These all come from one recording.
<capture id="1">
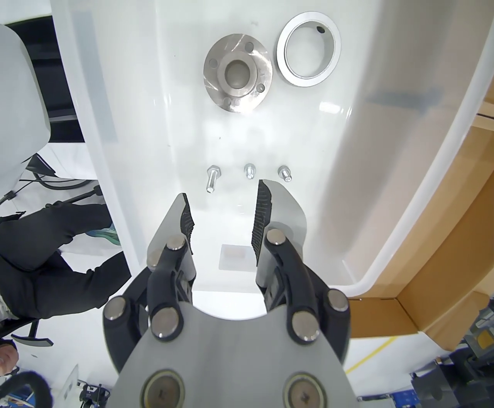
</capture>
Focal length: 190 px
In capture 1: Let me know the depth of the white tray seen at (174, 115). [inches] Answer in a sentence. The estimated depth of the white tray seen at (174, 115) from the camera is 6.9 inches.
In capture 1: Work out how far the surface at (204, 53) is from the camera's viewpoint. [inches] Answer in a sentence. The distance between the camera and the surface at (204, 53) comes out to 5.8 inches.
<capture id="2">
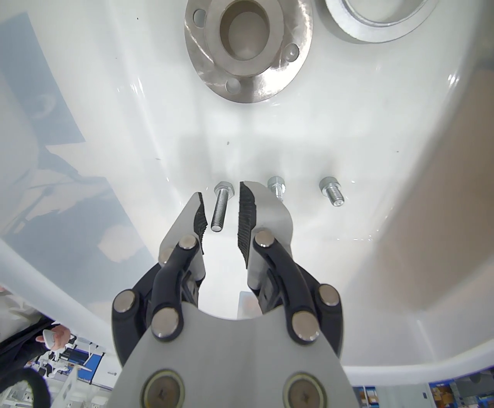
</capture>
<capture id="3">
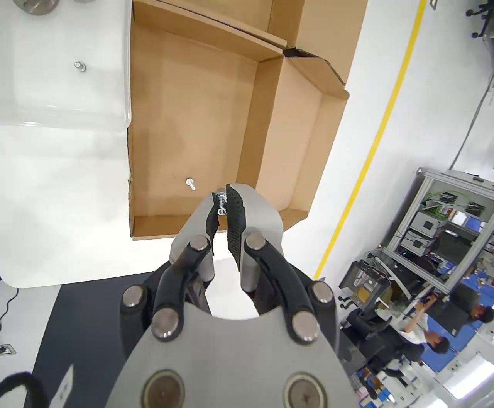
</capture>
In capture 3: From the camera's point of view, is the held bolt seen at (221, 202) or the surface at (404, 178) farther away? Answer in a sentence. As for the surface at (404, 178) and the held bolt seen at (221, 202), the farther away is the surface at (404, 178).
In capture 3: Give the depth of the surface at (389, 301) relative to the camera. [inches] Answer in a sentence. The range from the camera to the surface at (389, 301) is 95.7 inches.
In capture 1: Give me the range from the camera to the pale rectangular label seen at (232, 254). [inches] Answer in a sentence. The estimated depth of the pale rectangular label seen at (232, 254) from the camera is 7.1 inches.
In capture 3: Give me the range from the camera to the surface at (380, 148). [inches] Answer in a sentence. The distance from the camera to the surface at (380, 148) is 66.7 inches.
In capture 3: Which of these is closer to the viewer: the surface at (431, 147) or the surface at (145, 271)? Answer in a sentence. Of the surface at (431, 147) and the surface at (145, 271), the camera is closer to the surface at (145, 271).
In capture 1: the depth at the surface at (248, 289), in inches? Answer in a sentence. The camera sees the surface at (248, 289) at a depth of 6.0 inches.
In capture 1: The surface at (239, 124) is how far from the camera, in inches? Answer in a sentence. The distance between the lens and the surface at (239, 124) is 6.9 inches.
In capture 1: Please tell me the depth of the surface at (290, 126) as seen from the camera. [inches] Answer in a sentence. From the lens, the surface at (290, 126) is about 6.9 inches away.
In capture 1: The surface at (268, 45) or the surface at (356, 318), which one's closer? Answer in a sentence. Comparing how far the surface at (356, 318) and the surface at (268, 45) are from the camera, the nearer is the surface at (268, 45).
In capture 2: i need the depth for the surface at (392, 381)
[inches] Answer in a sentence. The surface at (392, 381) has a depth from the camera of 3.7 inches.
